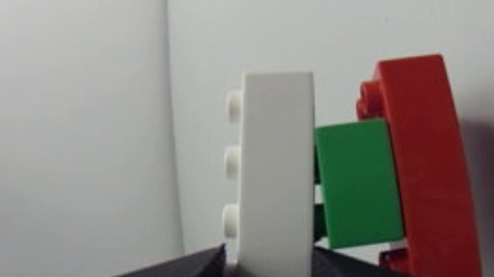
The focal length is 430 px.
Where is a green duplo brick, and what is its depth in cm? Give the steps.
Location: (361, 193)
Endpoints: (348, 122), (366, 243)
Size in the image = √((366 − 348)² + (243 − 122)²) = 122 px
True size ≈ 3.5 cm
Depth = focal length × true size ÷ size in the image = 430 × 3.5 ÷ 122 = 12.3 cm
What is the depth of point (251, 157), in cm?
12.4
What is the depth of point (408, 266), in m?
0.11
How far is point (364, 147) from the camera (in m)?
0.12
